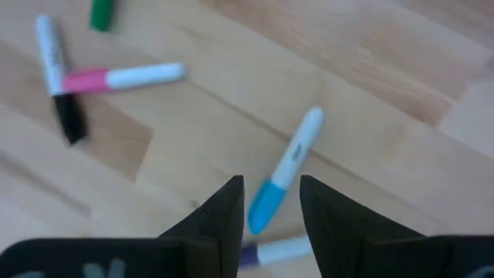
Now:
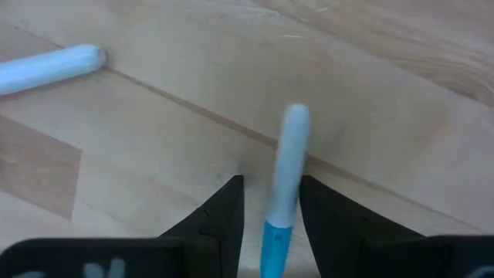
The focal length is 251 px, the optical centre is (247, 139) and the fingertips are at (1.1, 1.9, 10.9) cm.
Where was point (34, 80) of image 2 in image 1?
[140, 82]
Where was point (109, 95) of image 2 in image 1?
[182, 95]
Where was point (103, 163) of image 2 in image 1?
[167, 142]
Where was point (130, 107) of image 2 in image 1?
[194, 105]
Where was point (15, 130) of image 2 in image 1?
[113, 113]
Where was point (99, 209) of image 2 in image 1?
[156, 176]
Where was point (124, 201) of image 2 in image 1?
[176, 171]
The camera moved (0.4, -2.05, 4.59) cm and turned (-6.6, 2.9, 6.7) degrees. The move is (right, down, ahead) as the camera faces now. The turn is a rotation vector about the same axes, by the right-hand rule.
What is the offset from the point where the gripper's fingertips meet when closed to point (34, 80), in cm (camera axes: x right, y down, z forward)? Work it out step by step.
Match in image 1: (140, 82)
Lens distortion: small
With the camera's turn undone = (140, 82) rotated by (6.6, -2.9, -6.7) degrees = (113, 63)
Parallax in x = 113 − 34 = 79 px
Pixels from centre = 113 − 247 = -134 px
Depth = (focal length × move right − pixels from centre × move ahead) ÷ parallax = (251 × 0.4 − (-134) × 4.59) ÷ 79 = (100.4 − (-615.06)) ÷ 79 = 715.46 ÷ 79 = 9.1 cm
Right of the camera = (x − centre x) × depth ÷ focal length = (34 − 247) × 9.1 ÷ 251 = -7.7 cm
Down from the camera = (y − centre y) × depth ÷ focal length = (80 − 139) × 9.1 ÷ 251 = -2.1 cm
Offset = (right, down, depth) − fingertips = (-7.7, -2.1, 9.1) − (1.1, 1.9, 10.9) = (-8.8, -4.0, -1.8) cm
If I closed now, would that point be between the fingertips? no
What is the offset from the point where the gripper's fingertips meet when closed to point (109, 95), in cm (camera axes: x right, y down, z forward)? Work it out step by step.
Match in image 1: (182, 95)
Lens distortion: small
With the camera's turn undone = (182, 95) rotated by (6.6, -2.9, -6.7) degrees = (160, 73)
Parallax in x = 160 − 109 = 51 px
Pixels from centre = 160 − 247 = -87 px
Depth = (focal length × move right − pixels from centre × move ahead) ÷ parallax = (251 × 0.4 − (-87) × 4.59) ÷ 51 = (100.4 − (-399.33)) ÷ 51 = 499.73 ÷ 51 = 9.8 cm
Right of the camera = (x − centre x) × depth ÷ focal length = (109 − 247) × 9.8 ÷ 251 = -5.4 cm
Down from the camera = (y − centre y) × depth ÷ focal length = (95 − 139) × 9.8 ÷ 251 = -1.7 cm
Offset = (right, down, depth) − fingertips = (-5.4, -1.7, 9.8) − (1.1, 1.9, 10.9) = (-6.5, -3.6, -1.1) cm
If I closed now, would that point be between the fingertips? no
